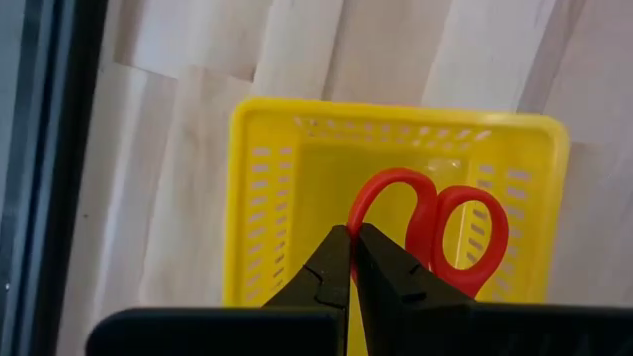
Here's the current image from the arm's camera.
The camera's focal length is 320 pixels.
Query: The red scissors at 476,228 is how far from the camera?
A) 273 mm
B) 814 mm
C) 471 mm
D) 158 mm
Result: D
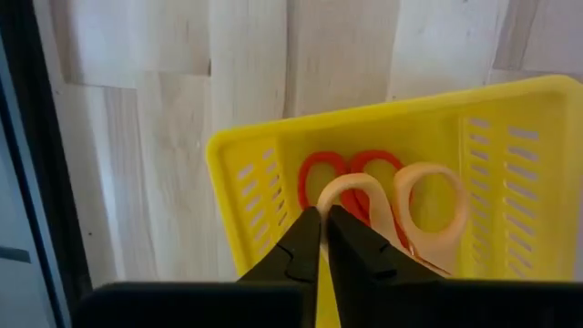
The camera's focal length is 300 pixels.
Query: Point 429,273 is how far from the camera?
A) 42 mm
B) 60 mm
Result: B
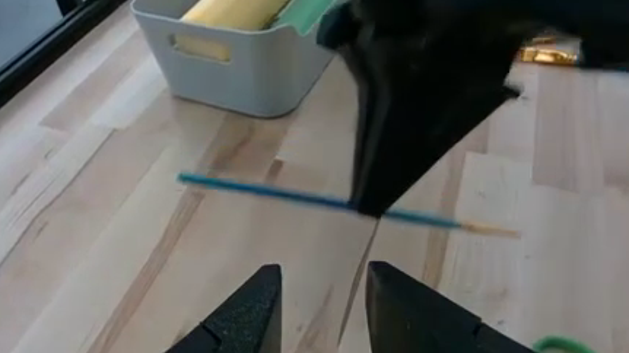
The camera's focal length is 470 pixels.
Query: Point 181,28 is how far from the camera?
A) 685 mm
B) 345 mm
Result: B
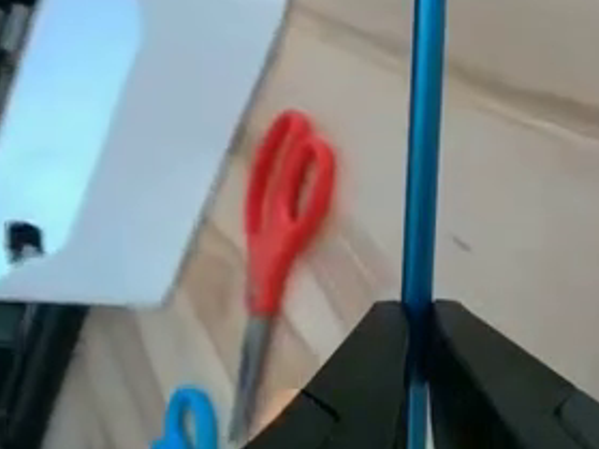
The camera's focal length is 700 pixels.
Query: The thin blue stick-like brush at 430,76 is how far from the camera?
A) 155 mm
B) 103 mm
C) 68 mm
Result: B
